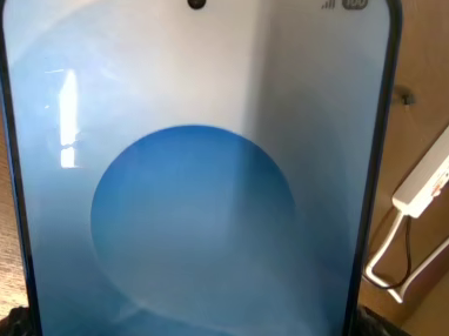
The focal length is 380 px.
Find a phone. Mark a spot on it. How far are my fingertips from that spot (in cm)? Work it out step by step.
Where the fingertips would meet: pixel (192, 328), depth ≈ 9.5 cm
Phone: pixel (196, 92), depth ≈ 7.6 cm
Ahead = object depth - fingertip depth = 7.6 - 9.5 = -1.9 cm
Right of the fingertips ≈ 0.1 cm
Down from the fingertips ≈ -5.4 cm
Distance = sqrt(ahead^2 + right^2 + down^2) = sqrt((-1.9)^2 + 0.1^2 + (-5.4)^2) = 5.7 cm
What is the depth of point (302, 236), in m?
0.08
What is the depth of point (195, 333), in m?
0.09
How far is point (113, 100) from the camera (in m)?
0.07
